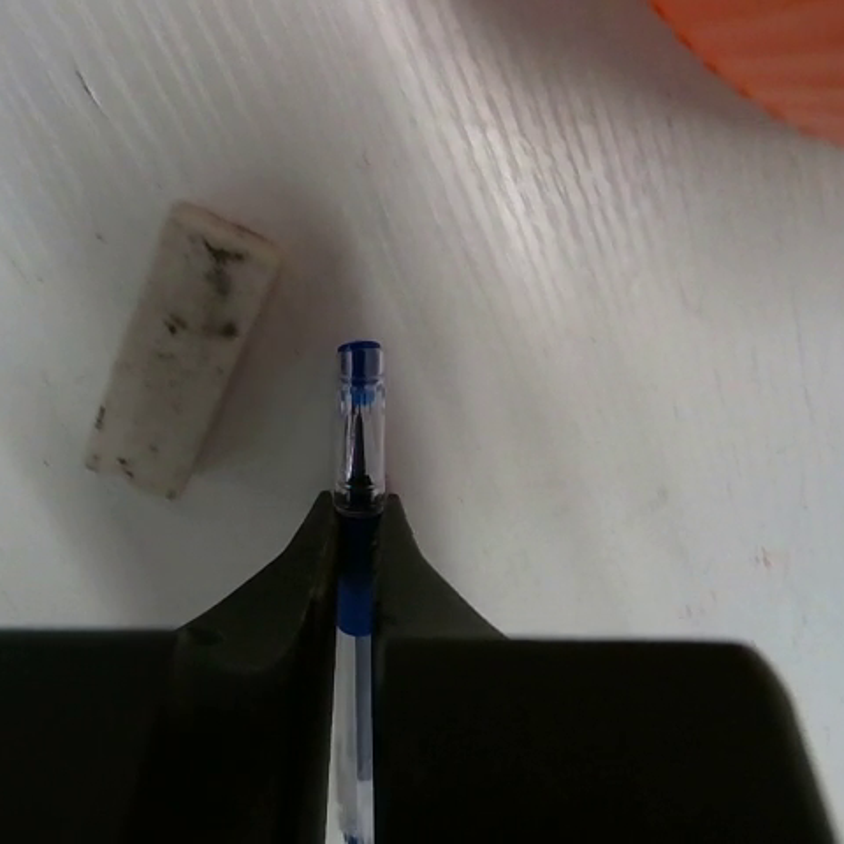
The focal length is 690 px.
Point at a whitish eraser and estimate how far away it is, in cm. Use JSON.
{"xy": [211, 273], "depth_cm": 11.8}
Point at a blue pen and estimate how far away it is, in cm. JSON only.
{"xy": [361, 461], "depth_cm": 13.2}
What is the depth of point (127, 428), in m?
0.130
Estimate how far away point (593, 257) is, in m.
0.129
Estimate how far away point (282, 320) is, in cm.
13.3
